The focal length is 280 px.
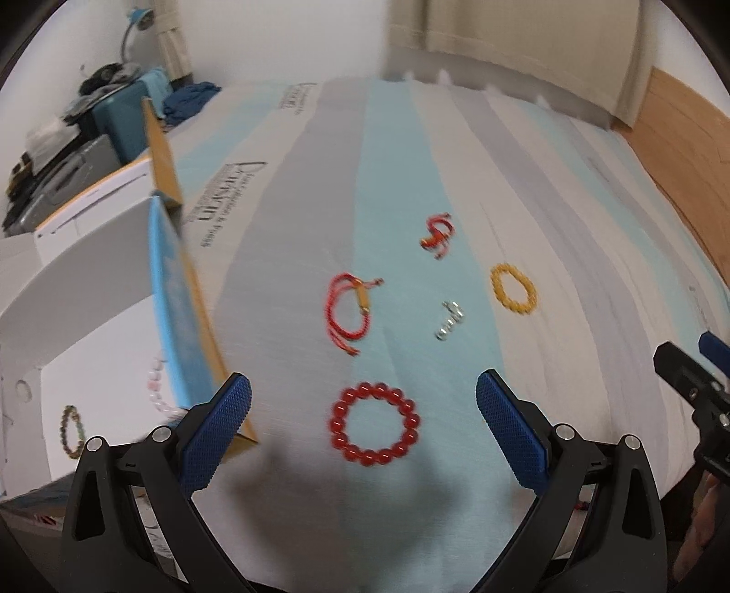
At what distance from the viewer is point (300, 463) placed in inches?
7.59

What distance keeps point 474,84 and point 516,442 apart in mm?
1292

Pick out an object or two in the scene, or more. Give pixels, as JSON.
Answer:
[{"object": "white box", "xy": [91, 310]}, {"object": "yellow bead bracelet", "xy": [513, 288]}, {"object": "pink bead bracelet", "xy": [158, 392]}, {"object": "knotted red cord", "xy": [437, 235]}, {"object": "red cord bracelet", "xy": [348, 313]}, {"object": "dark bead bracelet", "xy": [71, 431]}]

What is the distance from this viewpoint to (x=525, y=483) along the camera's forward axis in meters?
0.061

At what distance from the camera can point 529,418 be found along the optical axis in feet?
0.234

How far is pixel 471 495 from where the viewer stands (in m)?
0.177

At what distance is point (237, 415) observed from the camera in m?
0.095

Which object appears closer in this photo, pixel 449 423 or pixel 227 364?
pixel 449 423

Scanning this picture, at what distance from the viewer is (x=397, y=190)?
1.351 ft

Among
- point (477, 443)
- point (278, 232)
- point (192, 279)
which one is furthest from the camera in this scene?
point (278, 232)

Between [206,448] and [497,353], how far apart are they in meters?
0.256

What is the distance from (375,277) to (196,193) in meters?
0.377

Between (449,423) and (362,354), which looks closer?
(449,423)

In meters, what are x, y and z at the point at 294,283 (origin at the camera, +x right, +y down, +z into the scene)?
(-0.074, -0.018, 0.294)

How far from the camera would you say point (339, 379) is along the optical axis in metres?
0.235

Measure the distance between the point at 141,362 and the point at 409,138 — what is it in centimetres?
64.1

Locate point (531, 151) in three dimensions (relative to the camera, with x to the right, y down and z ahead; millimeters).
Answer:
(456, -400, 580)

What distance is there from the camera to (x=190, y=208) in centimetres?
39.0
